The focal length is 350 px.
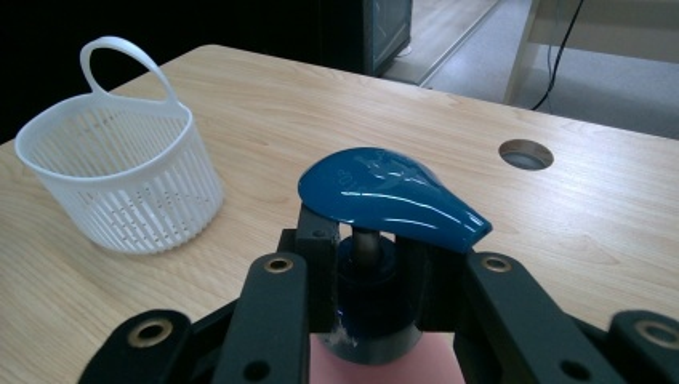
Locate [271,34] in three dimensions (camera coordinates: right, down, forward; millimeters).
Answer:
(-275, -656, 1433)

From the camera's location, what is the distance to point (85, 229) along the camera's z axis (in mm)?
264

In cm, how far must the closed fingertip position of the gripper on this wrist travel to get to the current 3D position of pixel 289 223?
19.2

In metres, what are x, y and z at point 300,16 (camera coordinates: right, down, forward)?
(-0.144, -0.673, 1.323)

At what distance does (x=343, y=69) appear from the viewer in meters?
1.58

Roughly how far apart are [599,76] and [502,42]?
58.0cm

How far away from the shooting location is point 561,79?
1.71 m

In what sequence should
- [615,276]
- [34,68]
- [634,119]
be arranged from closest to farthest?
[615,276] → [34,68] → [634,119]

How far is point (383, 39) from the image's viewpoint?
5.442 feet

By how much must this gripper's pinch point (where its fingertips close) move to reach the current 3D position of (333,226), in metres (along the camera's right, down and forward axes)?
(-0.010, 0.000, -0.029)

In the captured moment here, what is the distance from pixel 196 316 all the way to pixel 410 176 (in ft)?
0.69

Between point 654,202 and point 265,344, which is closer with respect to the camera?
point 265,344

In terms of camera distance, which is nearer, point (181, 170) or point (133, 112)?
point (181, 170)

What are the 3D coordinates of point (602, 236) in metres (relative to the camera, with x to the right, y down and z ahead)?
(0.204, 0.033, 0.265)

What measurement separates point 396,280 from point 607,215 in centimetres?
27.4

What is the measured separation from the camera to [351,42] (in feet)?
4.85

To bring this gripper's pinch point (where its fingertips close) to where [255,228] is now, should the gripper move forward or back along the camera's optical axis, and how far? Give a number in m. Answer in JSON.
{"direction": "forward", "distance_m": 0.183}

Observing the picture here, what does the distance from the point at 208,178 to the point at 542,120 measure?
0.35 m

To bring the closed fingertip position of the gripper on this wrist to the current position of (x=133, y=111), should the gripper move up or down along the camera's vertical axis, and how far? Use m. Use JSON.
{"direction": "up", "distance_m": 0.077}

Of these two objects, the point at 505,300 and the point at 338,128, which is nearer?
the point at 505,300

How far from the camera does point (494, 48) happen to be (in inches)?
79.22

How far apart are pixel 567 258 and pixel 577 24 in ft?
4.09

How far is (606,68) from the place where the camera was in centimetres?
176.7

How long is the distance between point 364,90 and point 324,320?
1.341 feet

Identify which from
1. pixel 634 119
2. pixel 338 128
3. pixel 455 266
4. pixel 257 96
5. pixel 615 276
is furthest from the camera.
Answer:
pixel 634 119

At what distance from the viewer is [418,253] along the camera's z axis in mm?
83

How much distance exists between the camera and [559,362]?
4.7 centimetres
